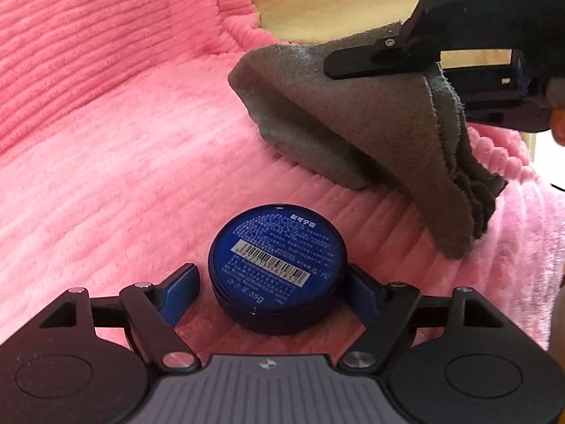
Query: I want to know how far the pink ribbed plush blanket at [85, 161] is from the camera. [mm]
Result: Approximately 253 millimeters.
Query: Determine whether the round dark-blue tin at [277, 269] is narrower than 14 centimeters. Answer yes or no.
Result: Yes
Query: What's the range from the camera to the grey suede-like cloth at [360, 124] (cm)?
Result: Maybe 14.3 centimeters.
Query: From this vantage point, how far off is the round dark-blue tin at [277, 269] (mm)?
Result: The round dark-blue tin at [277, 269] sits about 121 millimeters away.
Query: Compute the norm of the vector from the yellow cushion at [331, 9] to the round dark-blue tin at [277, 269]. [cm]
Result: About 44.0 centimeters apart.
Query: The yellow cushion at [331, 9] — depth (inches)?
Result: 15.8 inches from the camera.
